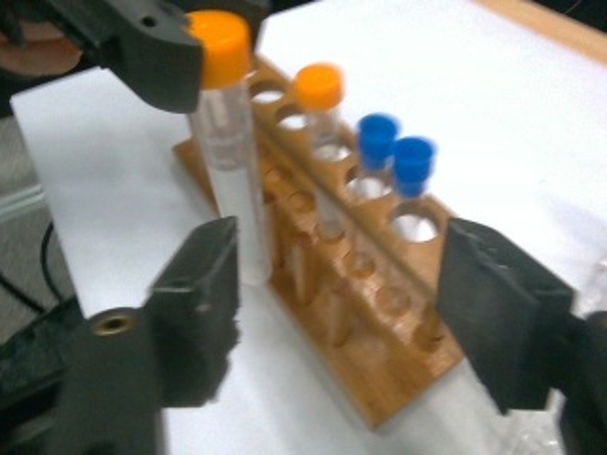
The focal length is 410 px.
**Question:** Give the depth of the spot at pixel <293, 332> relative to the camera. (Unit: inches)
**Answer:** 9.4 inches from the camera.

**Question:** Distance from camera to the spot at pixel <42, 160>: does it exceed 7 inches? True or false?
**Answer:** true

**Question:** Would you say the spot at pixel <329, 165> is behind the spot at pixel <21, 99>, depth-wise, from the camera's view? True or false?
**Answer:** false

**Question:** So is the spot at pixel <545, 296> further from the camera than 4 inches, would you say? True or false?
**Answer:** false

**Question:** How far is the spot at pixel <304, 325> away from the spot at pixel <545, 296> in inches?
**Answer:** 6.6 inches or so.

